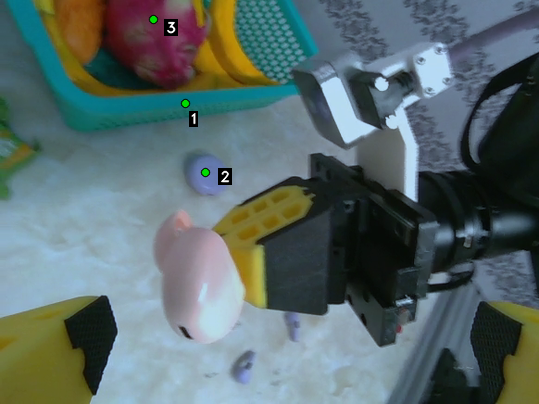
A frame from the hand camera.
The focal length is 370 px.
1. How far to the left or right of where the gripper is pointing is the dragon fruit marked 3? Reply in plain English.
Best guess: 13.9 cm left.
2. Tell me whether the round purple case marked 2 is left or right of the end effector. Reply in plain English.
I'd say left.
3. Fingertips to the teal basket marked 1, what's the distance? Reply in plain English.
Distance is 27.0 cm.
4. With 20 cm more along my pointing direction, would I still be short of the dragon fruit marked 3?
Yep
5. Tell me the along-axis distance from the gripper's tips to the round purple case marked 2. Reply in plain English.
Estimated 30.9 cm.
